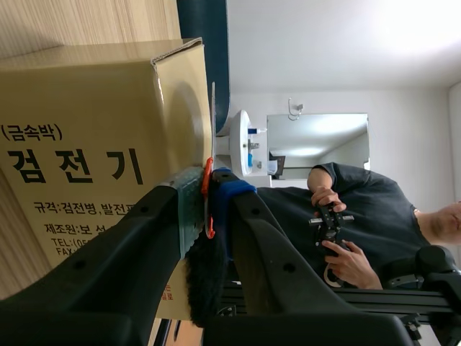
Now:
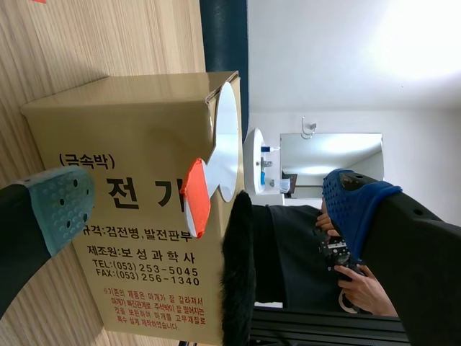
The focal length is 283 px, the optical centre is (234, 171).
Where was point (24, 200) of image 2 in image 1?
out of view
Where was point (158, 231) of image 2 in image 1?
[116, 206]
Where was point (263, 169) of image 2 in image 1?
[251, 151]
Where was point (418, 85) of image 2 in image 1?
[403, 64]
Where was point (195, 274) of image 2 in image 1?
hidden
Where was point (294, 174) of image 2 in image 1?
[283, 155]
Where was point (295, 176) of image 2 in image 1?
[283, 158]
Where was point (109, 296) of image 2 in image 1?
hidden
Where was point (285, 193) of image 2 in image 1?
[272, 175]
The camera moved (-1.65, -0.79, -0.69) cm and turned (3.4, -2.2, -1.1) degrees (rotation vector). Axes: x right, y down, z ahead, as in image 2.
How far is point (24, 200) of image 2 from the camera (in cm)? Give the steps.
Same point in image 1: out of view, so can't triangulate
Estimated depth ≈ 8.0 cm
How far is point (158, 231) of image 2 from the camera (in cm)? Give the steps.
Same point in image 1: (116, 206)
Lens distortion: small
Without the rotation = (116, 206) rotated by (-3.4, 2.2, 1.1) degrees = (127, 220)
Shift in x = 127 − 158 = -31 px
Pixels from centre = 127 − 234 = -107 px
Depth = (focal length × move right − pixels from centre × move ahead) / shift = (283 × (-1.65) − (-107) × (-0.69)) / (-31) = (-466.95 − 73.83) / (-31) = -540.78 / (-31) = 17.4 cm
